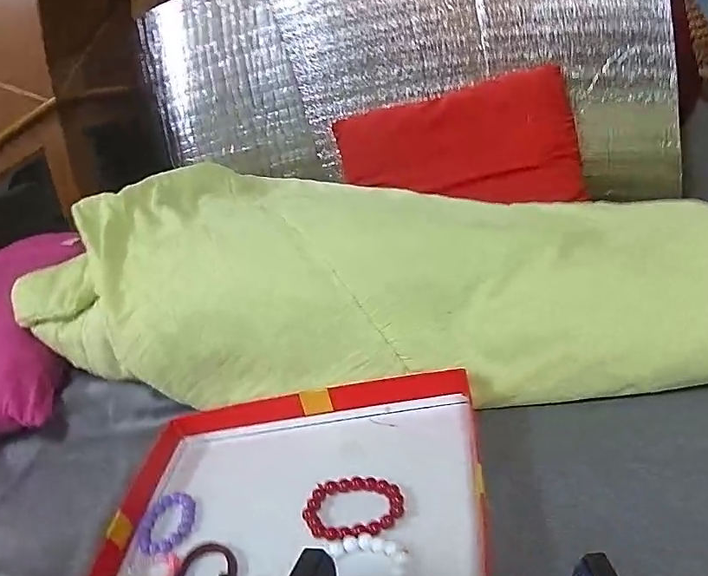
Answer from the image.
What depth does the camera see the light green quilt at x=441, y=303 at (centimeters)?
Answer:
The camera is 41.6 centimeters from the light green quilt at x=441, y=303.
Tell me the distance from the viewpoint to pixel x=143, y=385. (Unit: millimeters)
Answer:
Its depth is about 555 millimeters.
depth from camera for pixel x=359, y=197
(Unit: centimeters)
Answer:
Around 52.9 centimeters.
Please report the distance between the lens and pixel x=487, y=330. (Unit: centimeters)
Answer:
40.0 centimeters or so.
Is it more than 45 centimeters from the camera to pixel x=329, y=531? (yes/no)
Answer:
no
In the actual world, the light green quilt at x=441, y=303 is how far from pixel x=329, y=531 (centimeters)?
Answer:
Around 19.7 centimeters.
